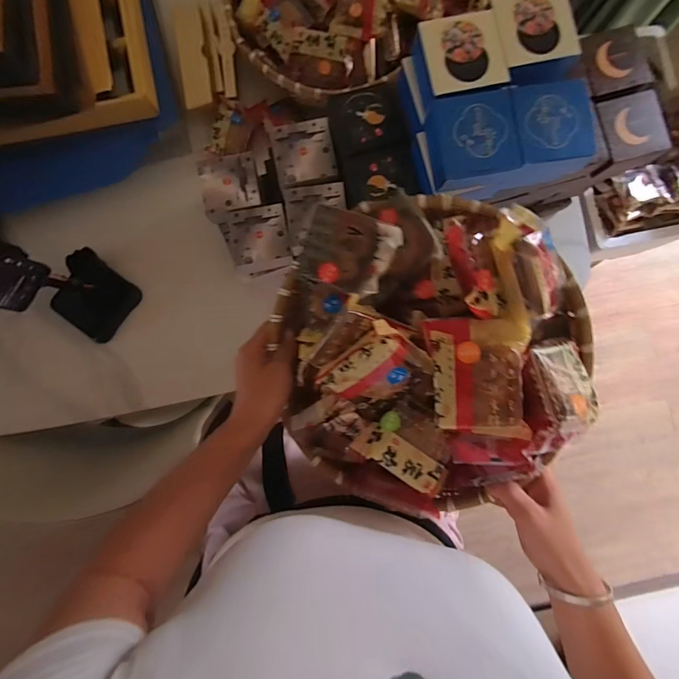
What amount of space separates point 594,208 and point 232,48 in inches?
31.26

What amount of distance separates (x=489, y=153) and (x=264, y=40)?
0.47 m

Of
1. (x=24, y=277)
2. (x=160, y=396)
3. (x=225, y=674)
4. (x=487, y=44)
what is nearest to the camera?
(x=225, y=674)

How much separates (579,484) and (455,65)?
146.5cm

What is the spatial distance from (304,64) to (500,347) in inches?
22.34

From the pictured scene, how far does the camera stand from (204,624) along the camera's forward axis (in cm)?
24.5

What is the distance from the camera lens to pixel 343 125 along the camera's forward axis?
51.8 cm

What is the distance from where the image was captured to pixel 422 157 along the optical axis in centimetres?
47.8

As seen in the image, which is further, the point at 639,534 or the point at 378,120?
the point at 639,534

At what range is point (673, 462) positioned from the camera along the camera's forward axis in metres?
1.39

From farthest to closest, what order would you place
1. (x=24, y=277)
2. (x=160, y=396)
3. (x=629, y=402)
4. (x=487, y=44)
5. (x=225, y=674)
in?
(x=629, y=402) → (x=160, y=396) → (x=24, y=277) → (x=487, y=44) → (x=225, y=674)

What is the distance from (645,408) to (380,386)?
1.42 m

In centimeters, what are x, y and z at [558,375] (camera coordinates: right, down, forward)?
(19.8, 3.2, 35.8)

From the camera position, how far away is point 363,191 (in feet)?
1.73

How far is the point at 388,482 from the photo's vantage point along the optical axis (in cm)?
41.5

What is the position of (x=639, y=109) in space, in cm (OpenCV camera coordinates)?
(41.1, -31.4, 54.2)

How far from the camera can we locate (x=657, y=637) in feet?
4.86

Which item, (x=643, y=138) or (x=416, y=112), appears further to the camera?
(x=643, y=138)

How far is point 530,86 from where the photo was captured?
43.7 cm

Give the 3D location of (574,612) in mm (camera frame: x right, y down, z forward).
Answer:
(220, 255, 370)

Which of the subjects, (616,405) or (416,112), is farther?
(616,405)

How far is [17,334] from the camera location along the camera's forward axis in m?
0.70

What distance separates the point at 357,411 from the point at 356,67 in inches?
22.68
